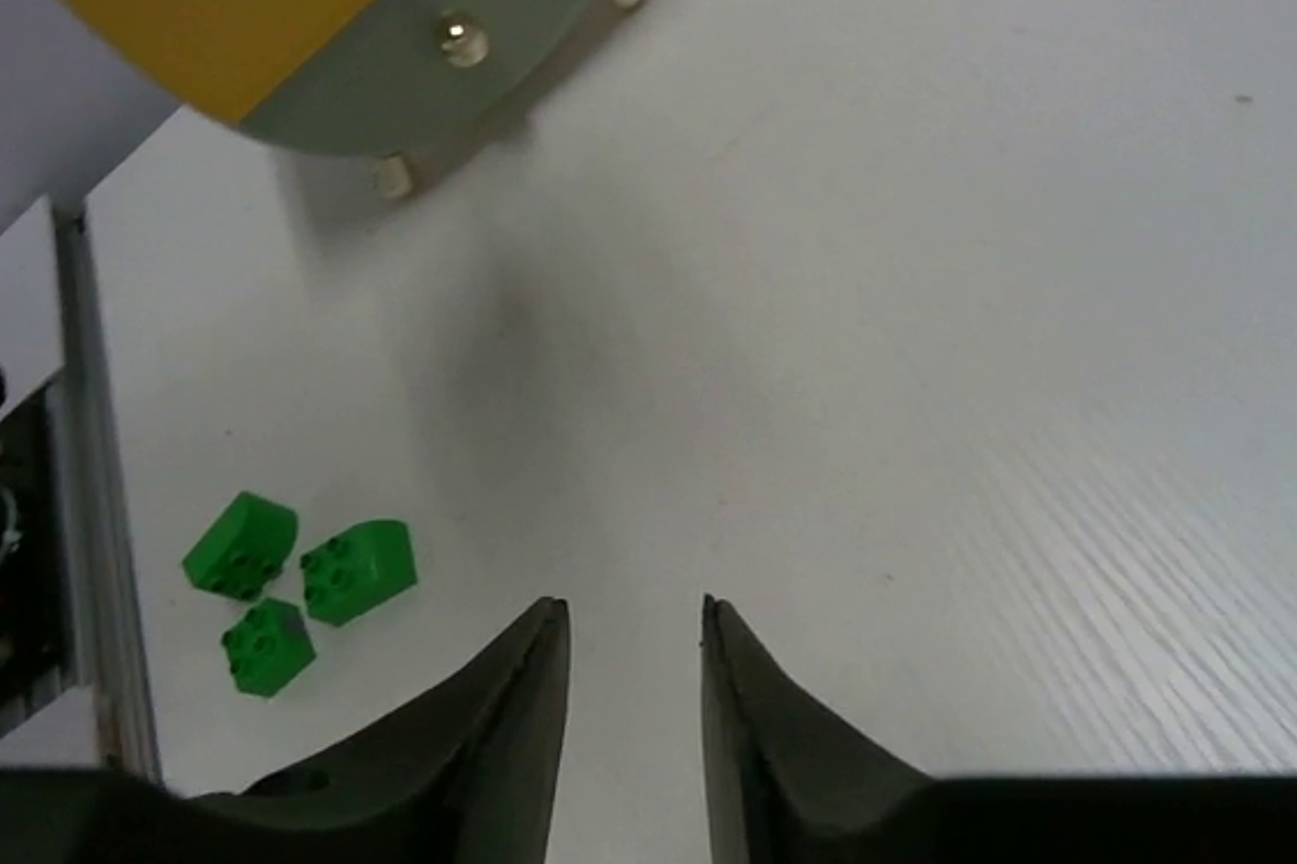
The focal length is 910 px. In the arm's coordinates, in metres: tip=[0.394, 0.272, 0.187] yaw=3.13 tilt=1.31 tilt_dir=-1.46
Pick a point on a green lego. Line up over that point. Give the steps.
Green lego: at (362, 567)
Spot straight below the gripper: (868, 753)
Offset right in the image ~ -0.210 m
Offset up in the image ~ 0.087 m
Image right, in the arm's axes = (cos(yaw), sin(yaw)) = (cos(3.13), sin(3.13)) = (-1.000, 0.012)
Image up, in the arm's axes = (-sin(yaw), cos(yaw)) = (-0.012, -1.000)
Move = offset right * image right + offset up * image up = -0.210 * (-1.000, 0.012) + 0.087 * (-0.012, -1.000) = (0.209, -0.090) m
New position = tip + move = (0.394, 0.272) + (0.209, -0.090) = (0.603, 0.182) m
Length of the move = sqrt(0.209**2 + (-0.090)**2) = 0.228 m
Already lined up (within 0.02 m)? 0.228 >= 0.02, so no
